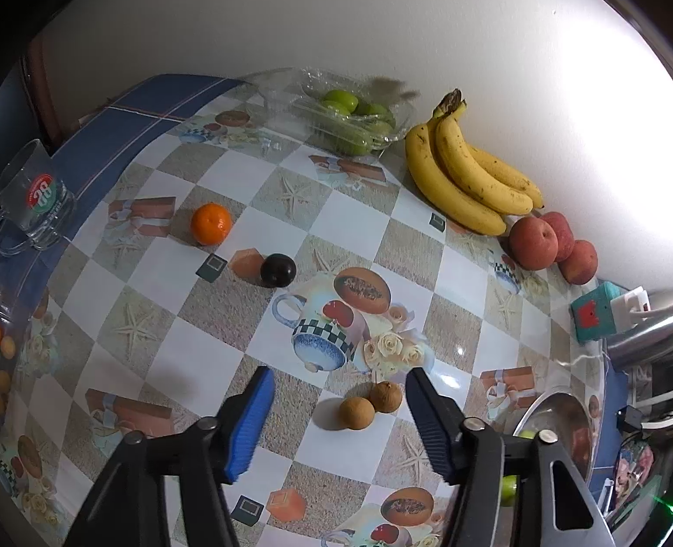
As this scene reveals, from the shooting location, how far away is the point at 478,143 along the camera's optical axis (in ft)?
1.089

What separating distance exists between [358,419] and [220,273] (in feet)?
0.525

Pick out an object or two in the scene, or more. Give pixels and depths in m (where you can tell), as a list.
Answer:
- glass mug (32, 207)
- dark plum (279, 270): 0.203 m

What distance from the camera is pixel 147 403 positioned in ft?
0.493

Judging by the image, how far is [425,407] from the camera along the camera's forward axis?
3.17 inches

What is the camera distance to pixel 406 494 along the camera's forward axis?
6.31 inches

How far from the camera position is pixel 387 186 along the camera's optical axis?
29.9 centimetres

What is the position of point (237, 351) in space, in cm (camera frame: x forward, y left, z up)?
(18.8, 7.6, -5.8)

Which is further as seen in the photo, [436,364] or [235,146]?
[235,146]

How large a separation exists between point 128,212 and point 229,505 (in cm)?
29.0

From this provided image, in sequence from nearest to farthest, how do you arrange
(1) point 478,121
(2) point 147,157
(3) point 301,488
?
(3) point 301,488, (2) point 147,157, (1) point 478,121

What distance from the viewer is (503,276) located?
0.923ft

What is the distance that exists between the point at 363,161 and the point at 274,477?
340 mm

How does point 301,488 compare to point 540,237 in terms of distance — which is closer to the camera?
point 301,488

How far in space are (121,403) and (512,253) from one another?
46.7 centimetres

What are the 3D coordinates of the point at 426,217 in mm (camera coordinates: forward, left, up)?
(289, -101, 65)

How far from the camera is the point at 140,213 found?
0.217 meters

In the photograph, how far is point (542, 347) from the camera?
25.5cm
